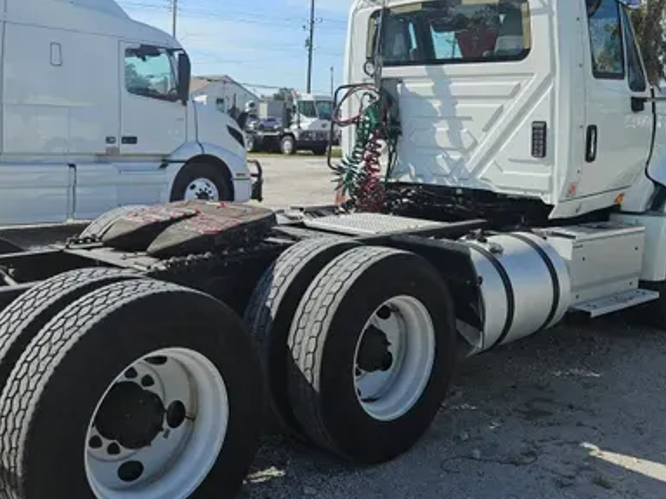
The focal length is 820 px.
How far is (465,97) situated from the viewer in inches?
239

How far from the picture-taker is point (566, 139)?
18.5ft

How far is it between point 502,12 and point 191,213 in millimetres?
2877

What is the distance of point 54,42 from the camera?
992cm

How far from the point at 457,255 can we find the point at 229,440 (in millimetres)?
2019

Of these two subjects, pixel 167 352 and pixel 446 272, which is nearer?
pixel 167 352

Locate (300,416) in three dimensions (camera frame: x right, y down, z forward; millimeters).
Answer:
(-149, 762, 3828)

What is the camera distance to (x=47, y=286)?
3157 millimetres

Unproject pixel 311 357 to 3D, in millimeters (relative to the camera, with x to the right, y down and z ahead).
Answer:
(-98, 480, 3715)

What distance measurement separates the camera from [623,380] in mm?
5541

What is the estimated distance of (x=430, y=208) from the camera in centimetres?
661

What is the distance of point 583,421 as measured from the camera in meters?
4.75

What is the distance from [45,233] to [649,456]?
8.67 m

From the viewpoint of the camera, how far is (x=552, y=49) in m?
5.59

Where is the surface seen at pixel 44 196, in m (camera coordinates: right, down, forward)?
(-3.58, -0.66, 10.05)

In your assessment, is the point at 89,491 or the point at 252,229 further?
the point at 252,229

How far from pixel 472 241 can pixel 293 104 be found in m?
35.1

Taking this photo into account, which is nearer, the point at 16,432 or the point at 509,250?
the point at 16,432

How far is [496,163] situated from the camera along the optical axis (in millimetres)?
5994

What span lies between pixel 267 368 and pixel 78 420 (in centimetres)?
127

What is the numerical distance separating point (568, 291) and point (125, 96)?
23.6 feet

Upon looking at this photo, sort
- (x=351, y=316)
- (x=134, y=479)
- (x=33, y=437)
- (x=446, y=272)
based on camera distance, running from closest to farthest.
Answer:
(x=33, y=437) < (x=134, y=479) < (x=351, y=316) < (x=446, y=272)

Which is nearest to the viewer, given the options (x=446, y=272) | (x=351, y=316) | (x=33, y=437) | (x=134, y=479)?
(x=33, y=437)
